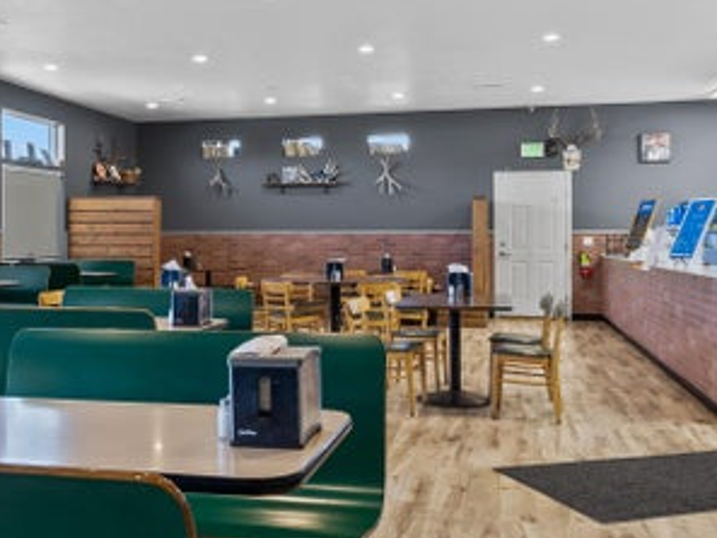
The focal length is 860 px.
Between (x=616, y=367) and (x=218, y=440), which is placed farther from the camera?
(x=616, y=367)

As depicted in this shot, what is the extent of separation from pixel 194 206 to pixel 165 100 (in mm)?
2571

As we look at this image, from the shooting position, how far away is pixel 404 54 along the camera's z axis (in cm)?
933

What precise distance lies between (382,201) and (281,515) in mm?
11533

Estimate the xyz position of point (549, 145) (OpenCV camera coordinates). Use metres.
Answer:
(2.81, -1.85, 13.25)

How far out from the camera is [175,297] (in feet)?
12.0

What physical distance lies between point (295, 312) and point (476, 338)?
9.74ft

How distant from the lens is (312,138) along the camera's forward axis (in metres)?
13.8

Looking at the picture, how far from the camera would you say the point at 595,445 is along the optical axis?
17.5 ft

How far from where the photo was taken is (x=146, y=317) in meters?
3.27

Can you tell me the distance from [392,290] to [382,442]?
4847 mm

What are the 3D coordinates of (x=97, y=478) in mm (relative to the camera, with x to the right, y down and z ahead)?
(-309, 248, 994)

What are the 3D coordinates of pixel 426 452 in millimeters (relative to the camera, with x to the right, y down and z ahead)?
(374, 1064, 5069)

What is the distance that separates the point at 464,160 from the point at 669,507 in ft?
32.1

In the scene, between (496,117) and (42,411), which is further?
(496,117)

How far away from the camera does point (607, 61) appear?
9.95 metres

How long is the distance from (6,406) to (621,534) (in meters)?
2.66

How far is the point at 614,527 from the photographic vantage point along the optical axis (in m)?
3.83

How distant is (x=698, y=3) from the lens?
753 centimetres

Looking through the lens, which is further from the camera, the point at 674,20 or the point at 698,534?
the point at 674,20

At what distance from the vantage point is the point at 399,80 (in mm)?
10881

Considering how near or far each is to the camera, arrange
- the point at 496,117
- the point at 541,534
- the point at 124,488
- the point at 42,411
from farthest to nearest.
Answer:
1. the point at 496,117
2. the point at 541,534
3. the point at 42,411
4. the point at 124,488

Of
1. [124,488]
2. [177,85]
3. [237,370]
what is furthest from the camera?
[177,85]
